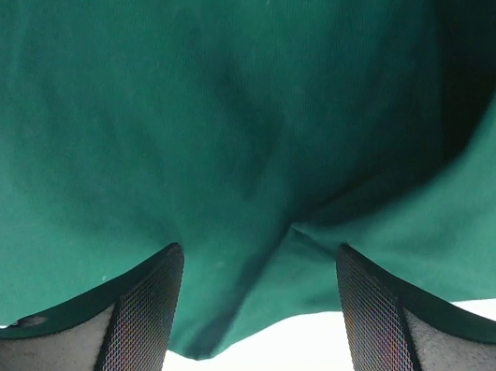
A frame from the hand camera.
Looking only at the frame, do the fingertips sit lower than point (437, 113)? yes
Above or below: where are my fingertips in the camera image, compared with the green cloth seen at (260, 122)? below
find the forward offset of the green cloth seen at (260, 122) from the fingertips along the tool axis 17 mm
